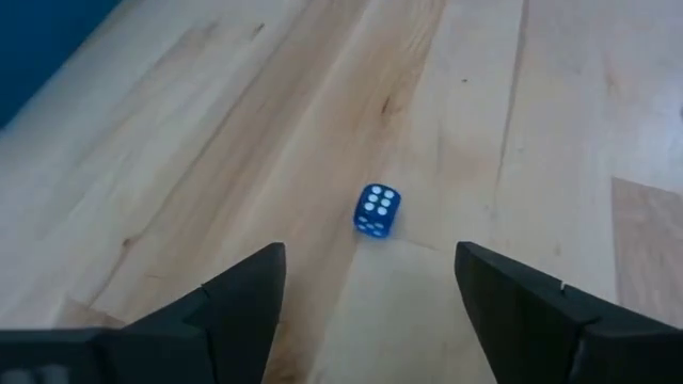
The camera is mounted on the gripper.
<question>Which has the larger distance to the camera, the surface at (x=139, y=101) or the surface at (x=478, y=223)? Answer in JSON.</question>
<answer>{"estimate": "surface at (x=139, y=101)"}</answer>
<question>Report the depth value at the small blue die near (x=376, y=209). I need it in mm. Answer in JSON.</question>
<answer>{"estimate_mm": 118}</answer>
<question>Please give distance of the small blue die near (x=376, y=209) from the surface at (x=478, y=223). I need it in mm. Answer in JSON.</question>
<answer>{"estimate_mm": 41}</answer>
